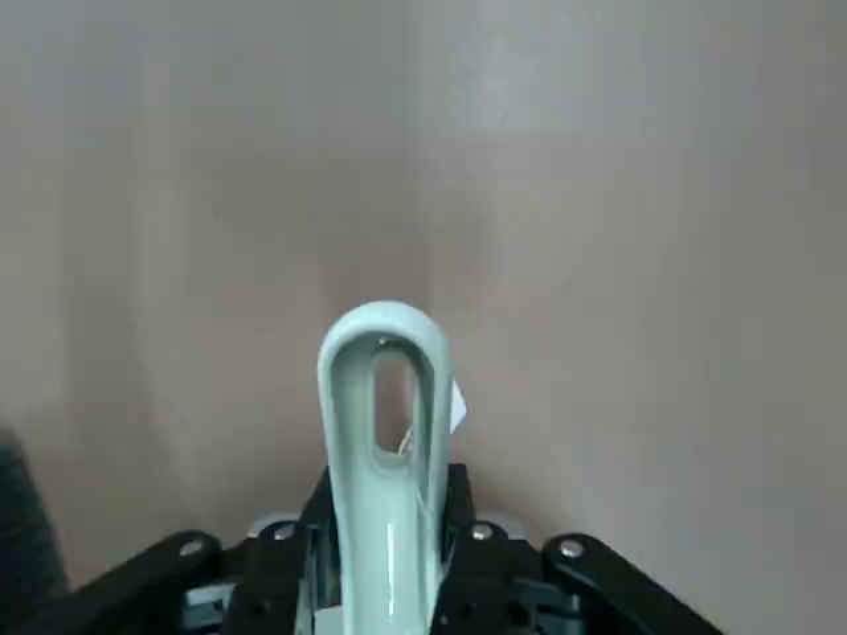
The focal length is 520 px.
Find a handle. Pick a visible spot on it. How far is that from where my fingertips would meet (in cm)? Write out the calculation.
Where the fingertips would meet: at (398, 491), depth ≈ 15.6 cm
Handle: at (387, 492), depth ≈ 15.9 cm
Forward = object depth - fingertip depth = 15.9 - 15.6 = 0.3 cm
Right of the fingertips ≈ -0.4 cm
Down from the fingertips ≈ 0.1 cm
Straight-line distance = √(forward² + right² + down²) = √(0.3² + (-0.4)² + 0.1²) = 0.5 cm
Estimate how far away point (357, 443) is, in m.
0.153
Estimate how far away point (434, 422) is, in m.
0.138
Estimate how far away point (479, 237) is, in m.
0.241
